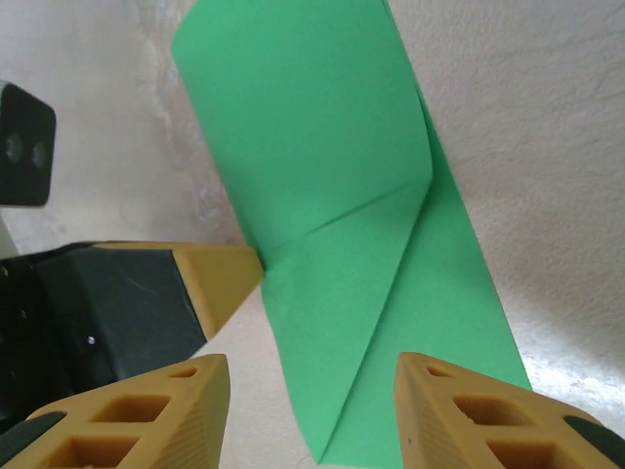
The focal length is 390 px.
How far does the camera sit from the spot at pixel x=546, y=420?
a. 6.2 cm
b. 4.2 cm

a

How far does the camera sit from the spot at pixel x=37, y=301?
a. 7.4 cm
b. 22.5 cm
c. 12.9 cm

c

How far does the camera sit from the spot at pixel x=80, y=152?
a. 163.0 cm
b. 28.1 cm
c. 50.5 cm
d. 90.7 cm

b

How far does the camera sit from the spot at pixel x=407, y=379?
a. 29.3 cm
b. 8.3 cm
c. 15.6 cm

b

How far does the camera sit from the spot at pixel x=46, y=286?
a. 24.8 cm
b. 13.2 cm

b

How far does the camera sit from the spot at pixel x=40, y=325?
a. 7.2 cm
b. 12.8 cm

b

